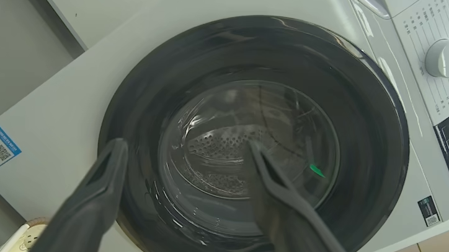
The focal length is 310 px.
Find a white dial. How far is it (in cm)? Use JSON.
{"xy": [444, 58], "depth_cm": 42.3}
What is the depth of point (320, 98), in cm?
45.1
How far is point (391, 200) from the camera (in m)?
0.47
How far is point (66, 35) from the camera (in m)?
1.14
